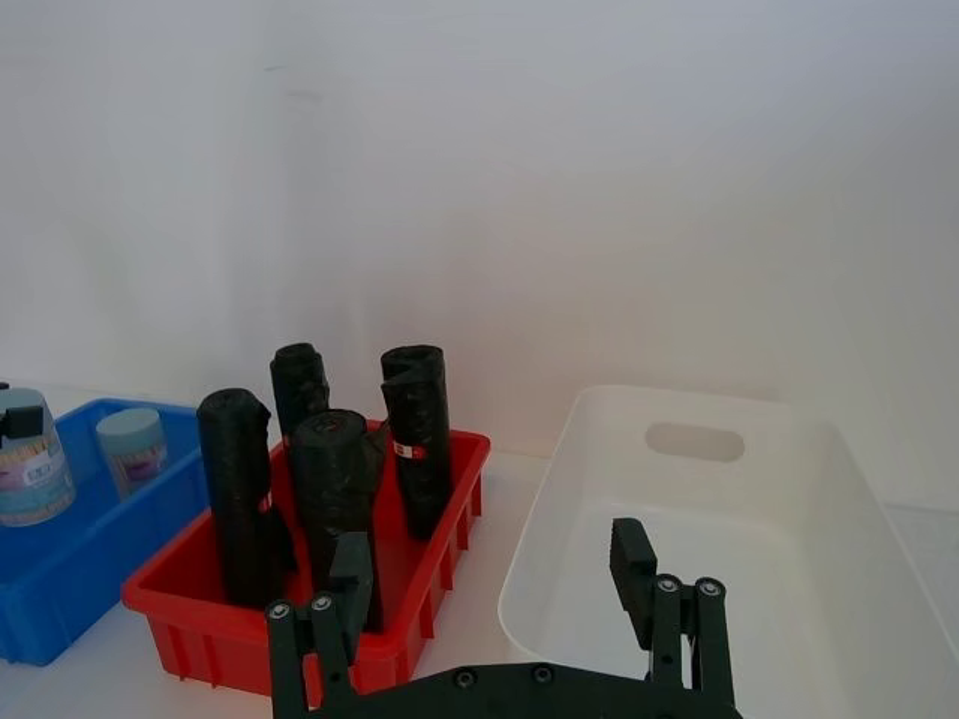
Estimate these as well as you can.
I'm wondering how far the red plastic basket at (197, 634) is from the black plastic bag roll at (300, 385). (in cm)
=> Approximately 18 centimetres
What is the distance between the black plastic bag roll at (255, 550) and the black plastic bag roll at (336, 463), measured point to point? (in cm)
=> Approximately 12 centimetres
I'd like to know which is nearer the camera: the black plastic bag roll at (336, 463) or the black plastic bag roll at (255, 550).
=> The black plastic bag roll at (336, 463)
